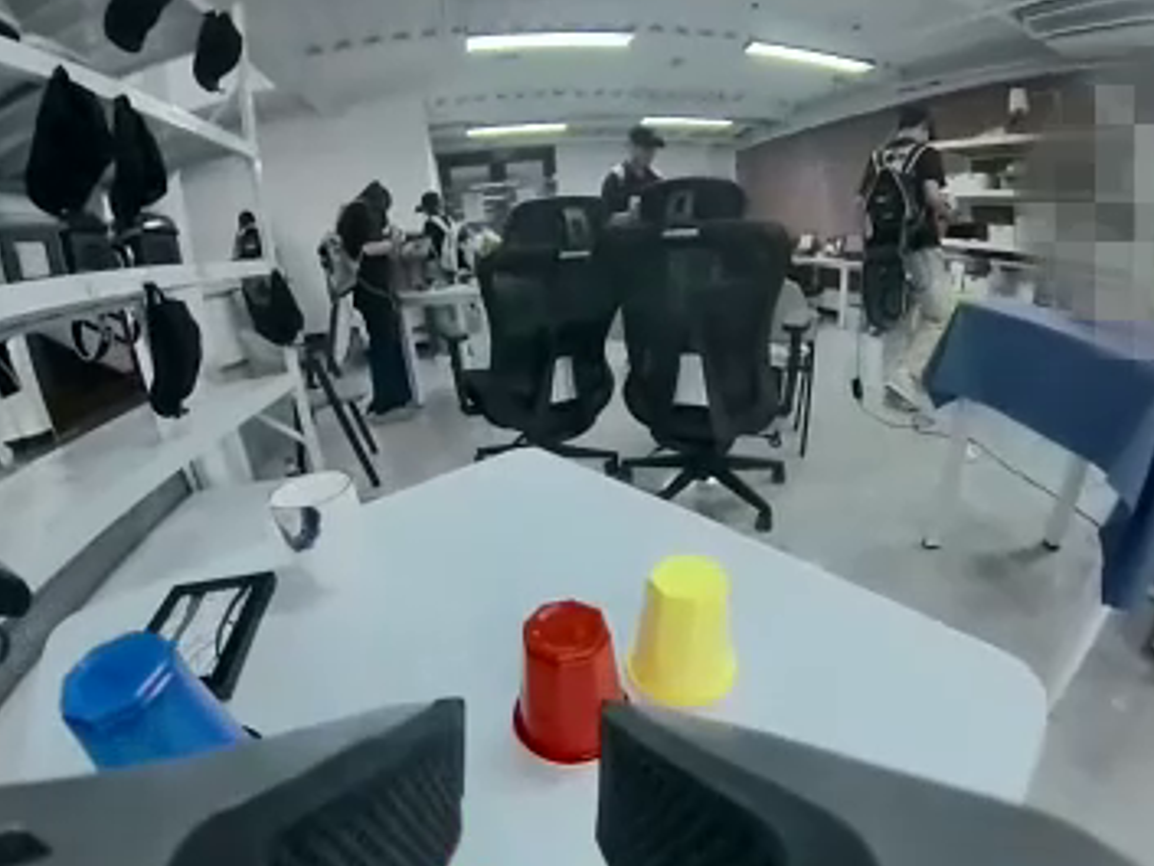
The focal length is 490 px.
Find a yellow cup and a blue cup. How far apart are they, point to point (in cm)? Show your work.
Yellow cup: at (688, 648), depth ~ 27.9 cm
Blue cup: at (135, 704), depth ~ 12.8 cm
Difference in the image plane ~ 22.7 cm
Depth difference = 27.9 - 12.8 = 15.1 cm
Distance = sqrt(difference in the image plane**2 + depth difference**2) = sqrt(22.7**2 + 15.1**2) = 27.3 cm
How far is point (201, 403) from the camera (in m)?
1.43
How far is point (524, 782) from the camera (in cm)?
25.2
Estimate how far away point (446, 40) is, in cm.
335.8
